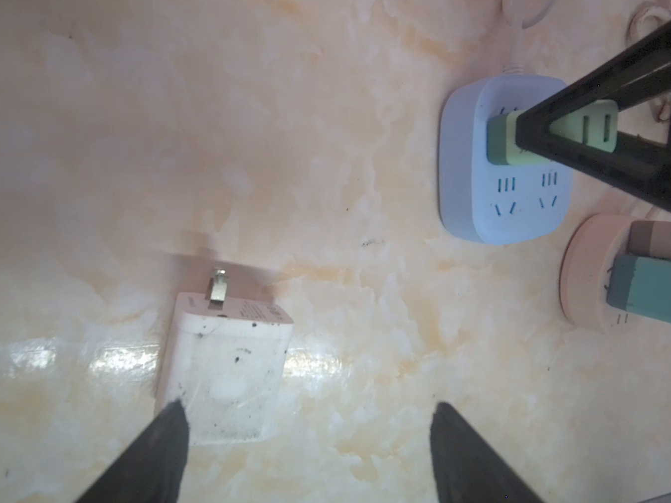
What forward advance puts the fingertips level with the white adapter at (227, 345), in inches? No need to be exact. 2 inches
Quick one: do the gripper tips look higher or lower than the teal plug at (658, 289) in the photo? lower
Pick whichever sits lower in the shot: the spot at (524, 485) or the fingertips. the spot at (524, 485)
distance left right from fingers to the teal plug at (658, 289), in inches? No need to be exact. 10 inches right
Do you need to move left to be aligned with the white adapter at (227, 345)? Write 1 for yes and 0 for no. 1
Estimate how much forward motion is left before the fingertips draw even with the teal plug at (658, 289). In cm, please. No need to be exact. 14 centimetres
